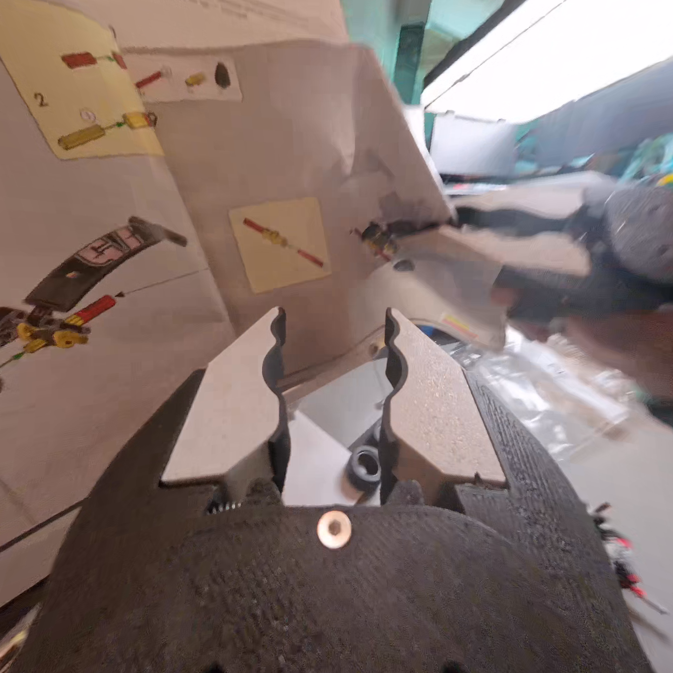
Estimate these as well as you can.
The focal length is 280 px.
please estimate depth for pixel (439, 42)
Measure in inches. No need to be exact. I'd say 183in.
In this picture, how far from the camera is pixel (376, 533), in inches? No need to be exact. Pixel (376, 533) sits about 2in away.
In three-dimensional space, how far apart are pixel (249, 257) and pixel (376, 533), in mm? The distance is about 166mm.
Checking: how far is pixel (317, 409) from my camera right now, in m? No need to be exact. Depth: 0.39m.
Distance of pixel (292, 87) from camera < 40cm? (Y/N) Y.
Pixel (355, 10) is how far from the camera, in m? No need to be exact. Roughly 3.92m.
